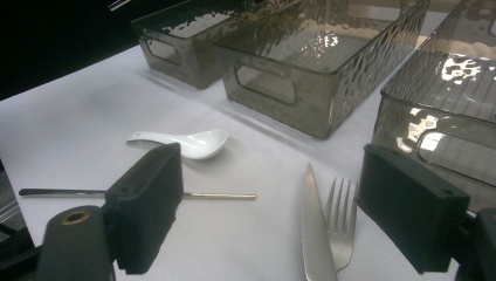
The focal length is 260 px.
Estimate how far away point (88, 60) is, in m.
0.59
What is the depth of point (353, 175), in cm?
22.5
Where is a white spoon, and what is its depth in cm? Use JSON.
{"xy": [201, 144], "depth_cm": 27.5}
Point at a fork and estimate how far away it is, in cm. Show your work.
Position in the image: (339, 219)
Endpoints: (326, 224), (355, 224)
Apparent span = 355 - 326 = 29 px
Physical span ≈ 2.1 cm
Distance from the camera = focal length · physical span / apparent span = 260 · 2.1 / 29 = 18.8 cm
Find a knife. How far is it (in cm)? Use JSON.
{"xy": [317, 254], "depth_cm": 16.8}
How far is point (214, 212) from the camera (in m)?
0.21
